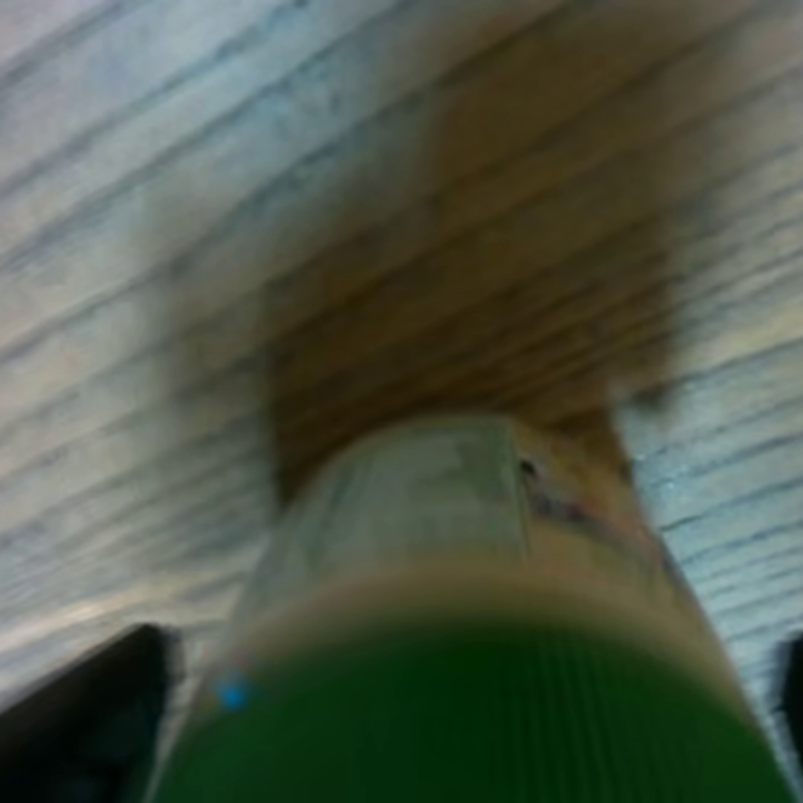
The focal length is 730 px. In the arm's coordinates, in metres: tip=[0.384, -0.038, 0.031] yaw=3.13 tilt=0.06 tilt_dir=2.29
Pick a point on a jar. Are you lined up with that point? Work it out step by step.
Jar: pixel (469, 603)
Spot straight below the gripper: (474, 507)
Error right in the picture ≈ -0.001 m
Error up in the picture ≈ 0.024 m, ignoring height (the point only appears below the landing spot because of the viewpoint)
Picture right, in the arm's axes = (cos(yaw), sin(yaw)) = (cos(3.13), sin(3.13)) = (-1.000, 0.012)
Picture up, in the arm's axes = (-sin(yaw), cos(yaw)) = (-0.012, -1.000)
Move = error right × picture right + error up × picture up = -0.001 × (-1.000, 0.012) + 0.024 × (-0.012, -1.000) = (0.001, -0.024) m
Goal = tip + move = (0.384, -0.038) + (0.001, -0.024) = (0.385, -0.062) m
Length of the move = √(0.001² + (-0.024)²) = 0.024 m
Lined up (within 0.02 m)? 0.024 ≥ 0.02, so no
